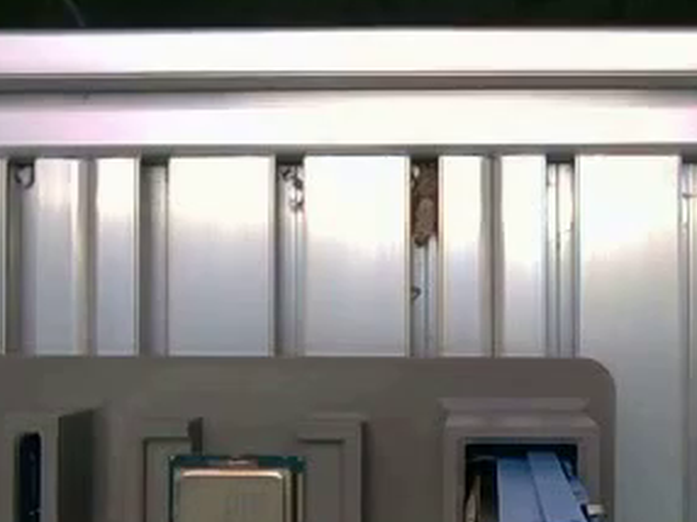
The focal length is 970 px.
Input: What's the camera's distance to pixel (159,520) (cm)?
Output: 27.4
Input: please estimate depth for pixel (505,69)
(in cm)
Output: 28.3
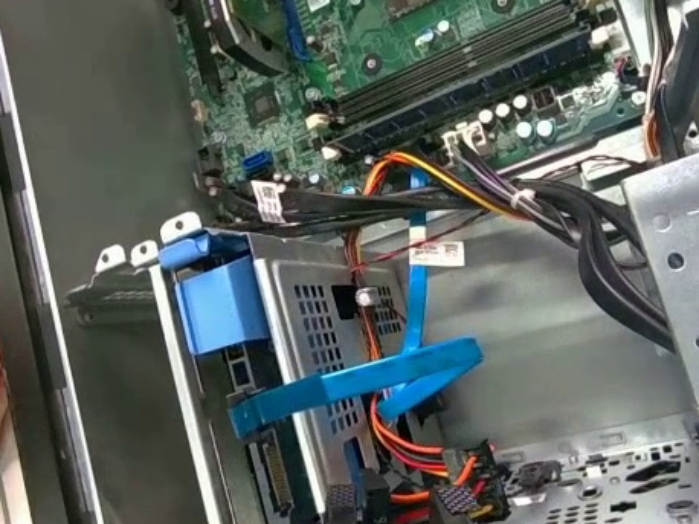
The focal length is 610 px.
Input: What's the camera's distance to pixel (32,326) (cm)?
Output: 22.0
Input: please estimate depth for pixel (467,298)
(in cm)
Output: 33.0
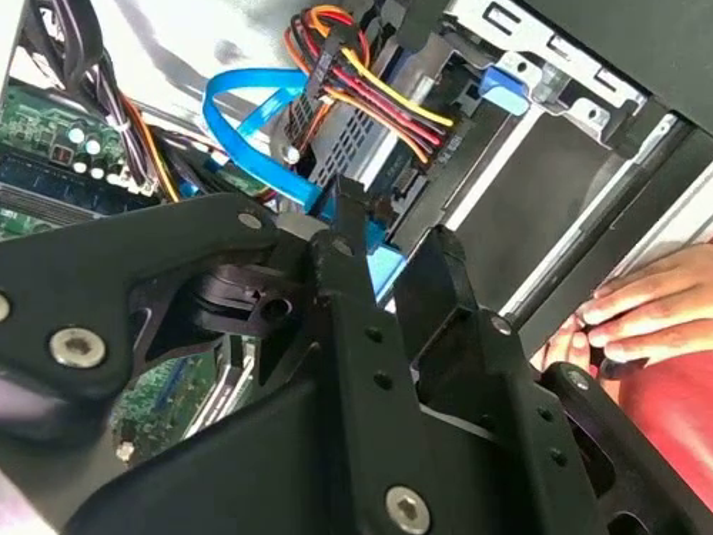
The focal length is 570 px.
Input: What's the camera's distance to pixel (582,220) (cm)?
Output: 21.9
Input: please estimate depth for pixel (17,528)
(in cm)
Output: 6.4
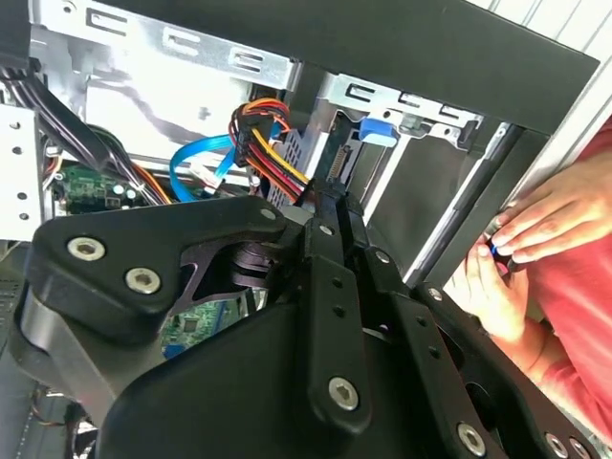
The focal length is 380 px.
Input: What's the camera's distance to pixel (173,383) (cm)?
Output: 6.2
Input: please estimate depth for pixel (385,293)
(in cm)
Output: 10.8
